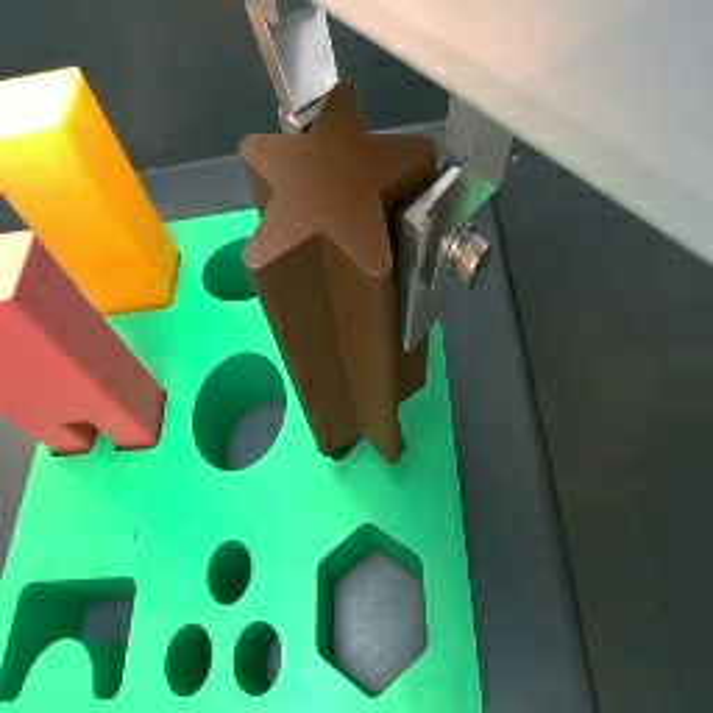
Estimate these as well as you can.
Does the spot at pixel (226,658) sit beyond the 4 inches mark from the camera? Write 1 for yes and 0 for no.
Answer:
1
Work out how far the spot at pixel (199,672) is from the camera's viewpoint. I need it in inches. Round it.
Answer:
Estimated at 9 inches.
Is the spot at pixel (486,455) set back farther from the camera than the spot at pixel (602,602)? Write 1 for yes and 0 for no.
Answer:
1
Does the gap between the lens and the spot at pixel (424,499) exceed 4 inches? Write 1 for yes and 0 for no.
Answer:
1
distance camera the peg at pixel (84,199)
I need it in inches. Round it.
Answer:
The peg at pixel (84,199) sits about 8 inches away.
Camera-to-spot at pixel (293,399) range? I need it in inches. Round it.
Answer:
It's roughly 9 inches from the lens.
